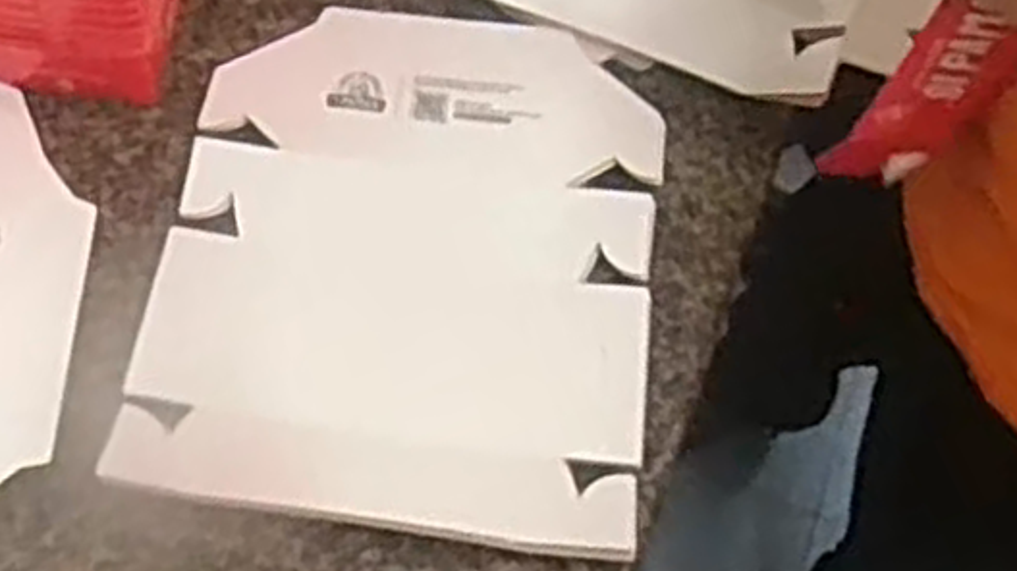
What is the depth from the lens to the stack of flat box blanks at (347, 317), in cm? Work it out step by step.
Edge pixels: (142, 310), (652, 310)
Actual span across the view ≈ 30.8 cm
Span in the image = 652 − 142 = 510 px
Focal length ≈ 1360 px
Depth = focal length × actual span ÷ span in the image = 1360 × 30.8 ÷ 510 = 82.1 cm
